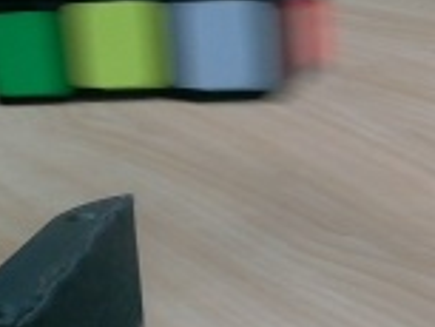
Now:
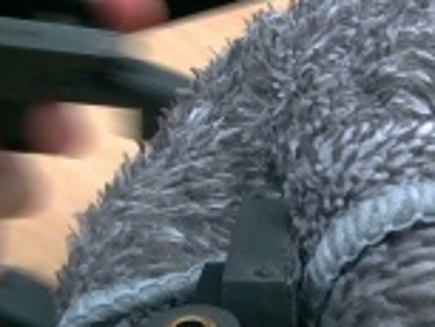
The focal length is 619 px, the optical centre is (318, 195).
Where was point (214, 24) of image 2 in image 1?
hidden
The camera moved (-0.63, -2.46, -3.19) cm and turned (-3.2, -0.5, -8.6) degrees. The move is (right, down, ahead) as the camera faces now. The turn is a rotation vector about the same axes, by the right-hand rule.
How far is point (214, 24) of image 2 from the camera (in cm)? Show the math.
In image 1: hidden, so can't triangulate
Depth by eye: about 54.2 cm
